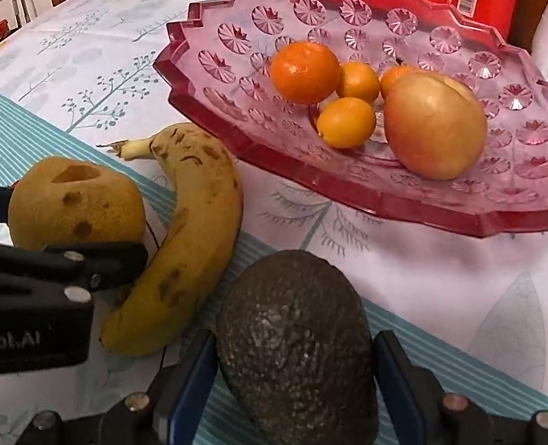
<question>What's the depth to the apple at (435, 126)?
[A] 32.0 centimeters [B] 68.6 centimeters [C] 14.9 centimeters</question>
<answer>[C]</answer>
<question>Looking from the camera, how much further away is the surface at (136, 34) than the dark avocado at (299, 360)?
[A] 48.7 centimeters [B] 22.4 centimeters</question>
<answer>[B]</answer>
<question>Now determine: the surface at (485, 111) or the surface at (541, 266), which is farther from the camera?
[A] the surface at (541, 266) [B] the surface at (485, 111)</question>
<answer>[B]</answer>
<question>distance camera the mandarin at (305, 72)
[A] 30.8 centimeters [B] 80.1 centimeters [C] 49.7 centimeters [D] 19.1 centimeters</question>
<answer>[D]</answer>
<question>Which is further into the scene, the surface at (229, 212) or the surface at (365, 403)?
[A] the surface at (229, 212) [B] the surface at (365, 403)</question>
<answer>[A]</answer>
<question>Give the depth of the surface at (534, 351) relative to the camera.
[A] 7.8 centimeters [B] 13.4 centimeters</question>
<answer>[B]</answer>
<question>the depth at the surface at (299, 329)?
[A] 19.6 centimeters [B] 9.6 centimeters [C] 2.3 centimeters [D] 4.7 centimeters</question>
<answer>[B]</answer>
